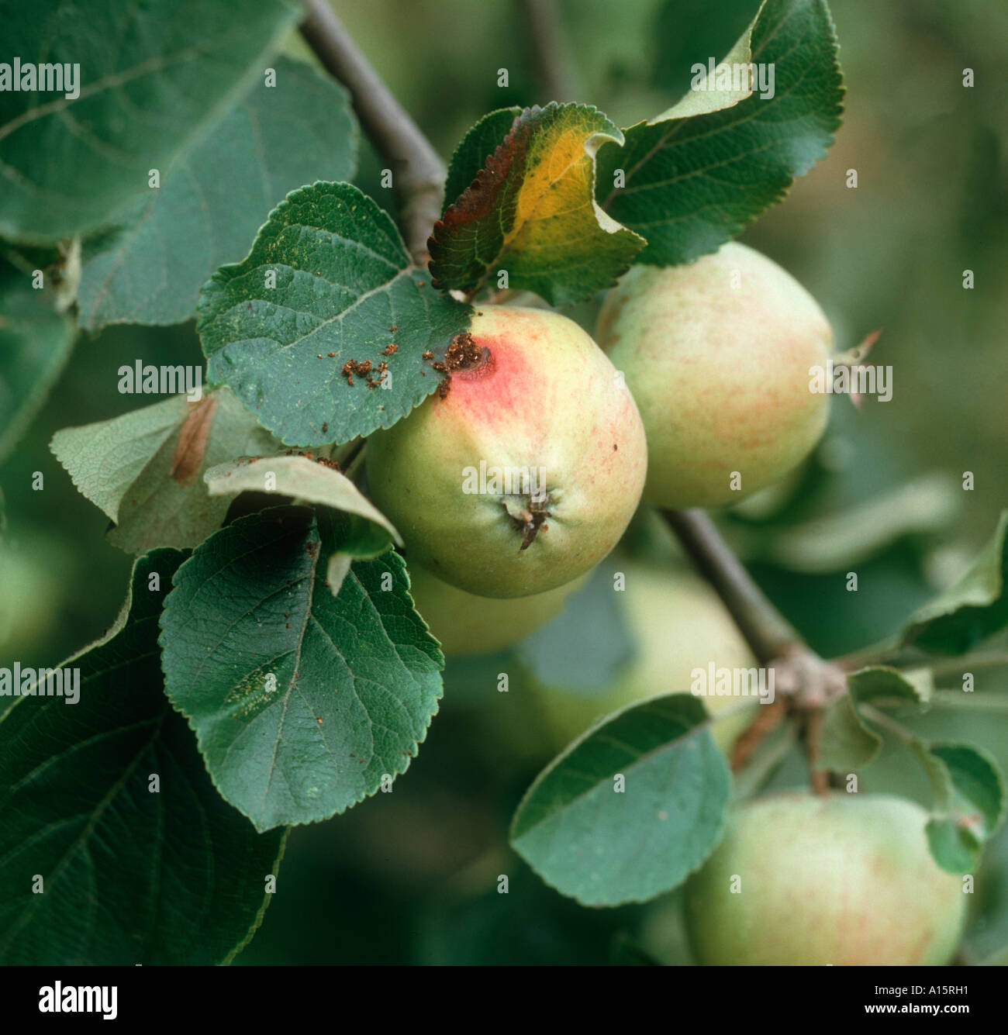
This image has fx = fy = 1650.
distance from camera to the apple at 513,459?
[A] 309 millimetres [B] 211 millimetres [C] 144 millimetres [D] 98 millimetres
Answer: [A] 309 millimetres
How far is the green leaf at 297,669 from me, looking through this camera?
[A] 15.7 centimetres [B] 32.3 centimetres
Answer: [B] 32.3 centimetres
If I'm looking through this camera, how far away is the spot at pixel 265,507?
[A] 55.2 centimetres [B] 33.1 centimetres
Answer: [B] 33.1 centimetres
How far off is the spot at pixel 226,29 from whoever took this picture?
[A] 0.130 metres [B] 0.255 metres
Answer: [B] 0.255 metres
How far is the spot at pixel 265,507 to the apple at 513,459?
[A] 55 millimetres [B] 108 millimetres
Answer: [A] 55 millimetres
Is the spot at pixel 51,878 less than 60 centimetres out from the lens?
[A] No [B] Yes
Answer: [B] Yes
